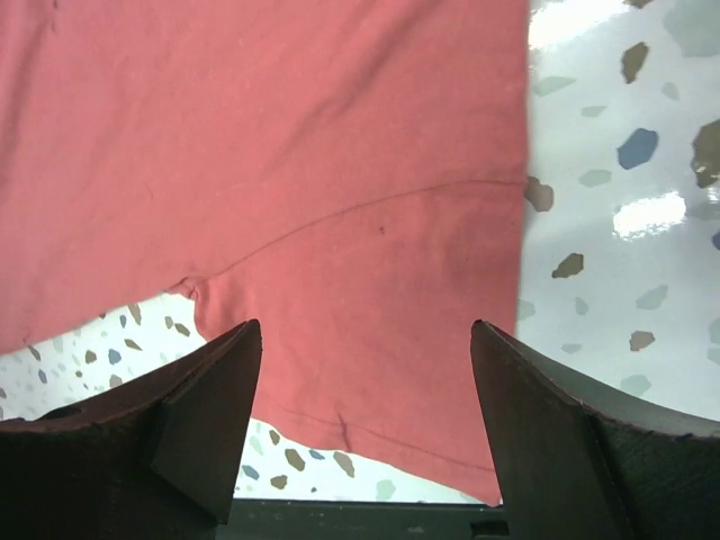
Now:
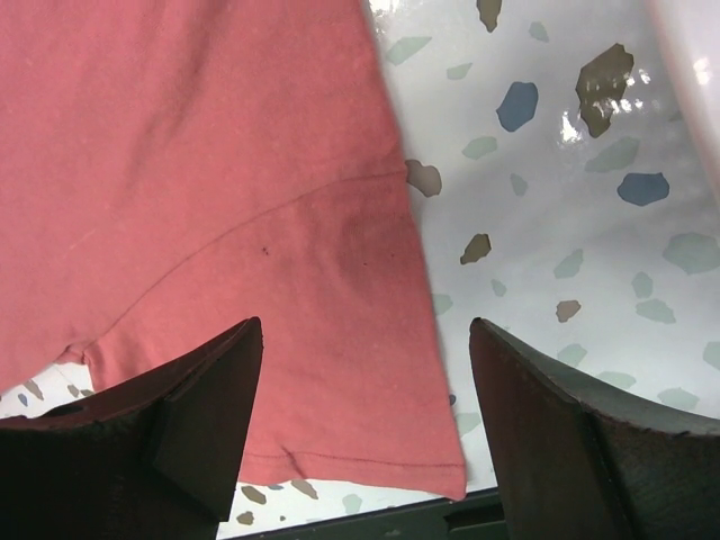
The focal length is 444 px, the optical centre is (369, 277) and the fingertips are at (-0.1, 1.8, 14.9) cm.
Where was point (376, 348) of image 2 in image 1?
[454, 338]
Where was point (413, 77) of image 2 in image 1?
[552, 108]
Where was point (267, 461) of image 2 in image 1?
[321, 426]
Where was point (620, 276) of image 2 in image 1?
[698, 318]
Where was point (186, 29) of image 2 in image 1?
[377, 38]
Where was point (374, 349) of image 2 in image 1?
[451, 339]
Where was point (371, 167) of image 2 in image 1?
[498, 175]
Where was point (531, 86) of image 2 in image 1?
[653, 133]
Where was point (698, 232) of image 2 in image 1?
out of view
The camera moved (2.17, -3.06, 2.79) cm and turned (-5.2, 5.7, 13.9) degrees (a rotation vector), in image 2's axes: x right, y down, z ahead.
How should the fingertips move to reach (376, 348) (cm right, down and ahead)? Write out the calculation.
Same point in image 1: (454, 338)
Lens distortion: small
Without the rotation = (454, 338) rotated by (5.2, -5.7, -13.9) degrees = (416, 281)
Shift in y = 281 − 348 = -67 px
Pixels from centre = 281 − 277 = 4 px
Depth = (focal length × move down − pixels from centre × move ahead) ÷ shift = (444 × (-3.06) − 4 × 2.79) ÷ (-67) = (-1358.64 − 11.16) ÷ (-67) = -1369.8 ÷ (-67) = 20.4 cm
Right of the camera = (x − centre x) × depth ÷ focal length = (376 − 369) × 20.4 ÷ 444 = 0.3 cm
Down from the camera = (y − centre y) × depth ÷ focal length = (348 − 277) × 20.4 ÷ 444 = 3.3 cm
Offset = (right, down, depth) − fingertips = (0.3, 3.3, 20.4) − (-0.1, 1.8, 14.9) = (0.4, 1.5, 5.5) cm
Would closing now pinch that exact spot? no
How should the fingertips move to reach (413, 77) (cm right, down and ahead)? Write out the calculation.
Same point in image 1: (552, 108)
Lens distortion: small
Without the rotation = (552, 108) rotated by (5.2, -5.7, -13.9) degrees = (459, 32)
Shift in x = 459 − 413 = 46 px
Pixels from centre = 459 − 369 = 90 px
Depth = (focal length × move right − pixels from centre × move ahead) ÷ shift = (444 × 2.17 − 90 × 2.79) ÷ 46 = (963.48 − 251.1) ÷ 46 = 712.38 ÷ 46 = 15.5 cm
Right of the camera = (x − centre x) × depth ÷ focal length = (413 − 369) × 15.5 ÷ 444 = 1.5 cm
Down from the camera = (y − centre y) × depth ÷ focal length = (77 − 277) × 15.5 ÷ 444 = -7.0 cm
Offset = (right, down, depth) − fingertips = (1.5, -7.0, 15.5) − (-0.1, 1.8, 14.9) = (1.6, -8.8, 0.6) cm
Would closing now pinch that exact spot? no
